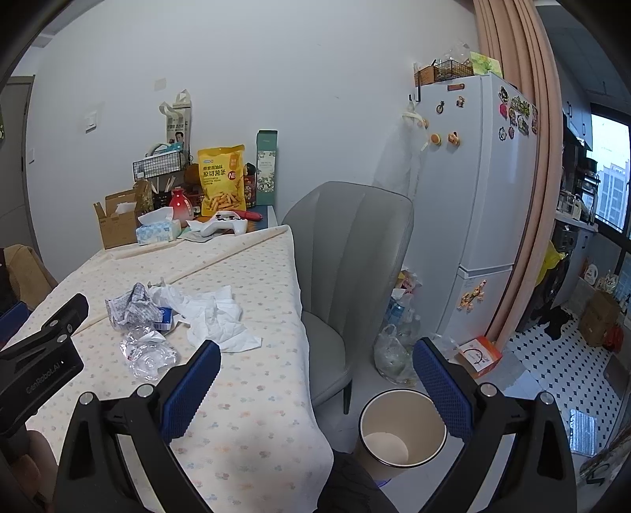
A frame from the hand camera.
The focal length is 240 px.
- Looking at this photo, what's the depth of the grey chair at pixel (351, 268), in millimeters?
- 715 millimeters
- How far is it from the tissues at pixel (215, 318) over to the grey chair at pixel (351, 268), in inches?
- 18.6 inches
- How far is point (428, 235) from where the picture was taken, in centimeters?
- 111.8 centimeters
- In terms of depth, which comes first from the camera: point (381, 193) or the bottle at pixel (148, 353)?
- the bottle at pixel (148, 353)
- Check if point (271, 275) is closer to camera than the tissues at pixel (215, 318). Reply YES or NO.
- NO
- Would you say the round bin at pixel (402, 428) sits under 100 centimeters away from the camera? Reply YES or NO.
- YES
